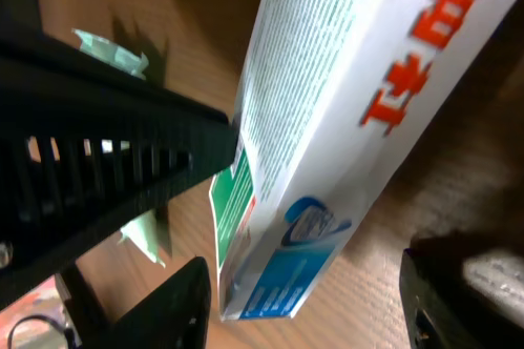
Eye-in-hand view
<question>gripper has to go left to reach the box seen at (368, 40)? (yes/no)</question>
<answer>No.</answer>
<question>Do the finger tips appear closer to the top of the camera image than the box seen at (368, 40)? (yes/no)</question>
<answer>No.</answer>
